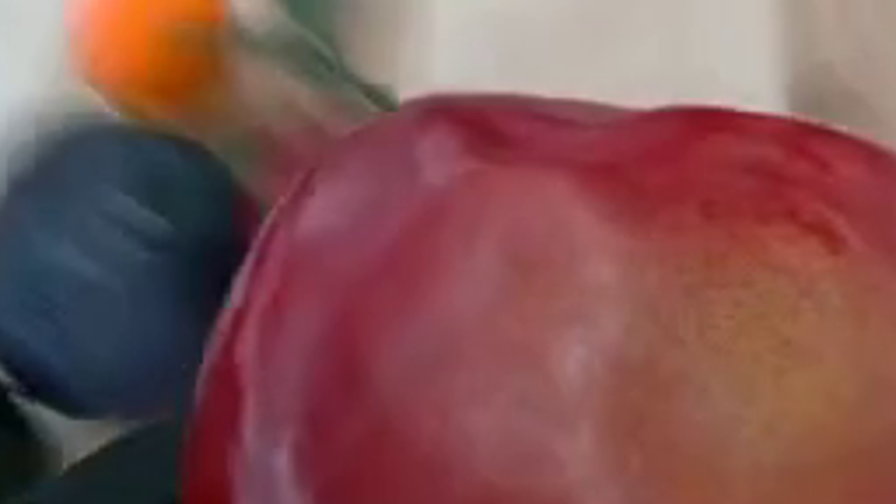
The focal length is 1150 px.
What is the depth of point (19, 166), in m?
0.22
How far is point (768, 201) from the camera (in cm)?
7.2
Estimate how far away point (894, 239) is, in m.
0.07
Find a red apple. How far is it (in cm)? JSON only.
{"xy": [614, 477], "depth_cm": 6.5}
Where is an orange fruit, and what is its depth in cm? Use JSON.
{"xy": [148, 5], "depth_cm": 26.5}
